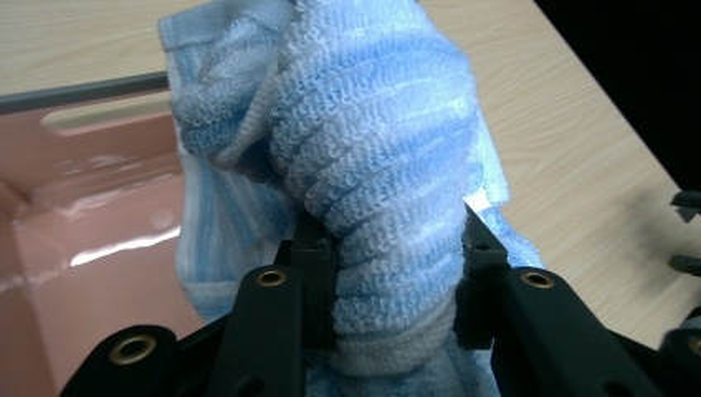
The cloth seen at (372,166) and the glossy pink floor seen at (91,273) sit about 26.9 cm from each other.
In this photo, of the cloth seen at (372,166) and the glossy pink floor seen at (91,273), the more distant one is the glossy pink floor.
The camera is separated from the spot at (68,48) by 31.8 cm.
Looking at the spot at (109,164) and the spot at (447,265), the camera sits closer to the spot at (447,265).
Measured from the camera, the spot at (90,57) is 32.1 cm away.
